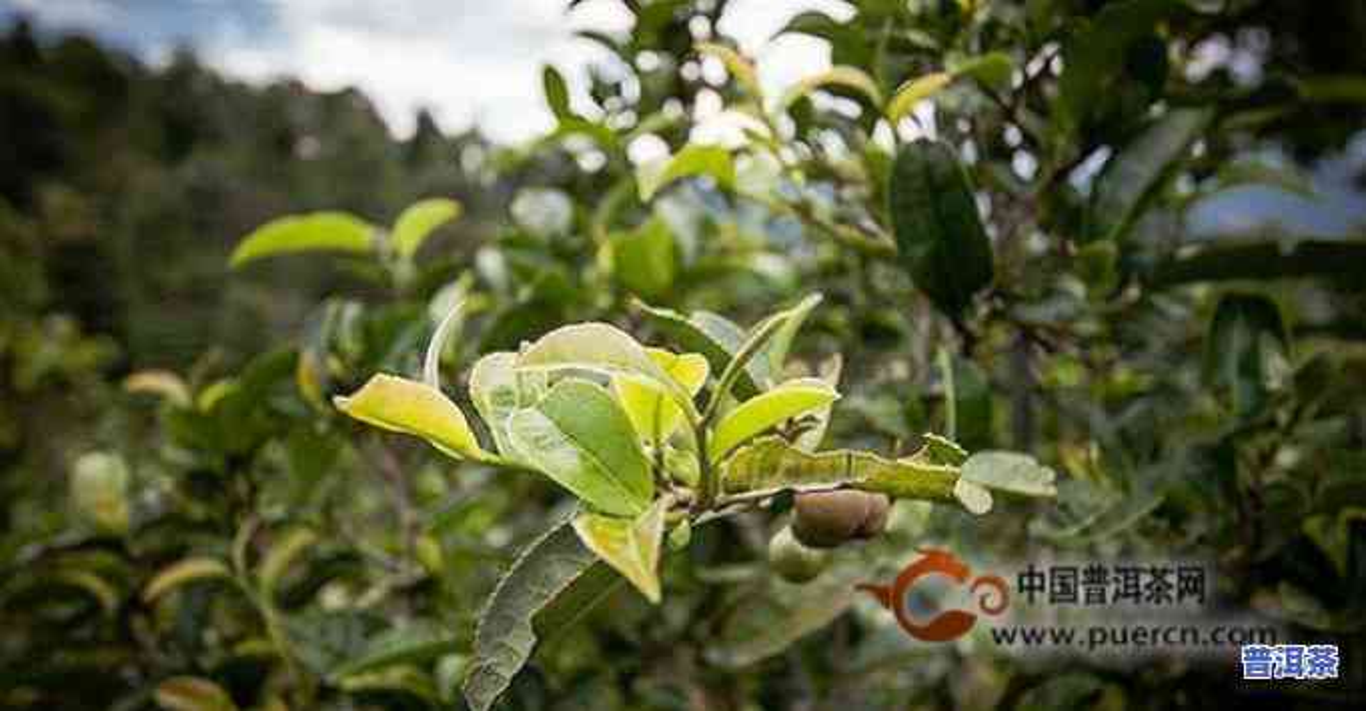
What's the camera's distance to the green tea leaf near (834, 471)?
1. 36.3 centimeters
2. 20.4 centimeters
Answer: 1
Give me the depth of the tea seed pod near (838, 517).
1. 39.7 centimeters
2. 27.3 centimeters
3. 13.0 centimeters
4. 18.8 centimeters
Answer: 1
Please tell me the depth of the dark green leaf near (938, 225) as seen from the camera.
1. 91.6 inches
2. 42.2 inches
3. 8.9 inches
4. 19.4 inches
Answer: 4
